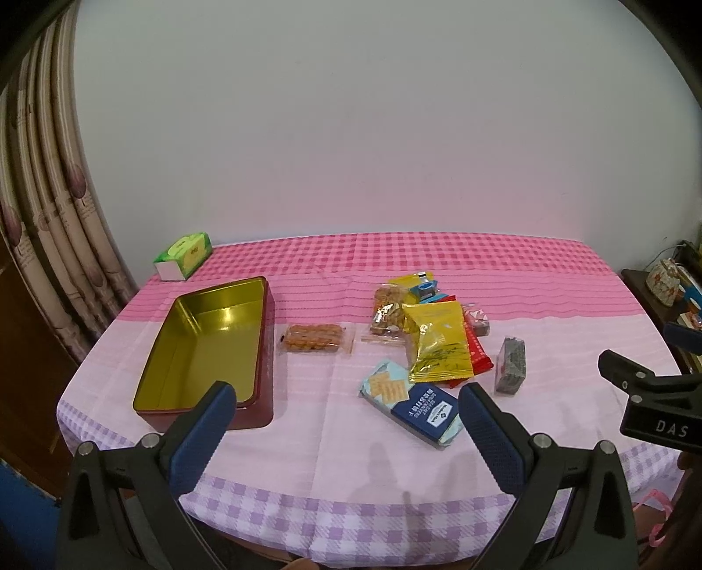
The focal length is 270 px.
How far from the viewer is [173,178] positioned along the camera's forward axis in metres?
0.563

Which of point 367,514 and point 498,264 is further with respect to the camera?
point 498,264

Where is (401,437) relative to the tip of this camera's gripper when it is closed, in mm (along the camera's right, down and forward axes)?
(55, 101, 113)

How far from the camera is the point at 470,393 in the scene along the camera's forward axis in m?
0.093

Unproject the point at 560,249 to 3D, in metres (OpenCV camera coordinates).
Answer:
(0.510, -0.127, 0.485)

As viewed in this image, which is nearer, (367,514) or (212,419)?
(212,419)

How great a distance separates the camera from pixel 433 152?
18.65 inches

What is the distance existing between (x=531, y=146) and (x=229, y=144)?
26.91 inches

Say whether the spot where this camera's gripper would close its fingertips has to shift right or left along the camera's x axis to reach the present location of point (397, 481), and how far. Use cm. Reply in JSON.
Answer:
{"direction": "right", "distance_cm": 4.7}

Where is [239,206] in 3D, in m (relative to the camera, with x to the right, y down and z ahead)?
(-0.269, -0.240, 0.605)

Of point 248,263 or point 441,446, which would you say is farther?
point 248,263

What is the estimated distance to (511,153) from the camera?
43.5 centimetres

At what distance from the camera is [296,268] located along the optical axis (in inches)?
20.51

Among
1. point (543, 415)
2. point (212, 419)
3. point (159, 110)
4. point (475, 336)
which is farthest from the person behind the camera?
point (159, 110)

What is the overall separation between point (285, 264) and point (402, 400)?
0.380m

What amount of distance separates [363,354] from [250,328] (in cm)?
18.4

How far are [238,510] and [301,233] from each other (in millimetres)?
581

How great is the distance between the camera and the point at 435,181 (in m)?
0.512

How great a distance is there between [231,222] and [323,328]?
0.458 meters

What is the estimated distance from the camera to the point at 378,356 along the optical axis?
0.330m

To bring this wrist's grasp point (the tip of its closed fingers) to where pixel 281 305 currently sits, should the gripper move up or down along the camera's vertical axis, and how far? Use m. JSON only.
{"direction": "up", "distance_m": 0.030}

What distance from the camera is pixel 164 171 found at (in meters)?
0.548

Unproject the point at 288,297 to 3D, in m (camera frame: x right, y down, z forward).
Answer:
(-0.099, -0.008, 0.449)

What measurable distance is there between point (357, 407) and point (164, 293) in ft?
1.699

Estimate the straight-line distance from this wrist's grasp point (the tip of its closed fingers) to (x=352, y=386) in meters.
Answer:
0.181

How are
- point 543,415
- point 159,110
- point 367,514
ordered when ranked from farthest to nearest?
point 159,110 > point 543,415 > point 367,514

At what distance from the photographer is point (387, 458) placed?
227 millimetres
